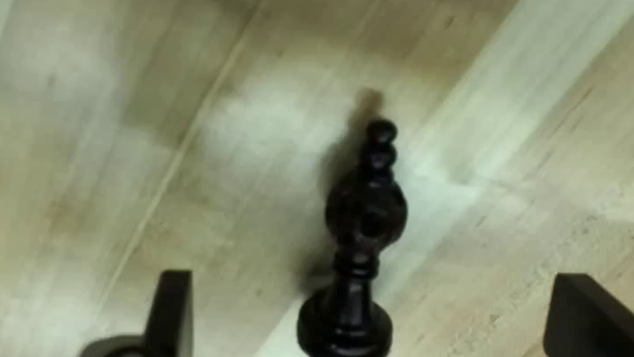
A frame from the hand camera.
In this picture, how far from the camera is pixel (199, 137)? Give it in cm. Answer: 16.9 centimetres
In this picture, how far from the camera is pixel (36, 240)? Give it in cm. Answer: 18.0 centimetres
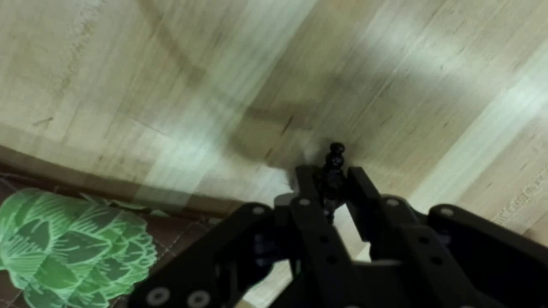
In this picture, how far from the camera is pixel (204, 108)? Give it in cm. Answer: 16.0 centimetres
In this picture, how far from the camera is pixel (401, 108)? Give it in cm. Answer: 16.3 centimetres
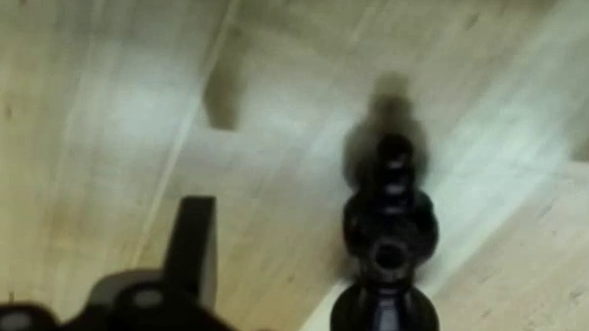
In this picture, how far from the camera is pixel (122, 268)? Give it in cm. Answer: 19.9 centimetres
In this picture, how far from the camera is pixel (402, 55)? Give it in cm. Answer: 13.9 centimetres
